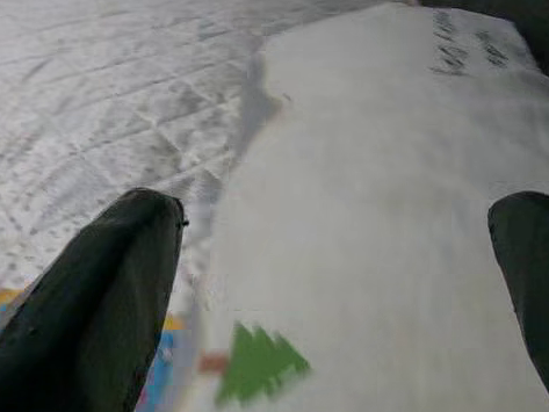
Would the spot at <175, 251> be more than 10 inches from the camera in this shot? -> no
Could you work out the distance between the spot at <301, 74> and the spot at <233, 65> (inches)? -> 13.9 inches
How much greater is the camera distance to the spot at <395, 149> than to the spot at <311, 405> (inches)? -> 3.2 inches
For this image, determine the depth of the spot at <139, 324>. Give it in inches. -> 3.2 inches
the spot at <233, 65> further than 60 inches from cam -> no
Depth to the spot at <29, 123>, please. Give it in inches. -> 24.0 inches
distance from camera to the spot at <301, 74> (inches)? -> 16.2 inches
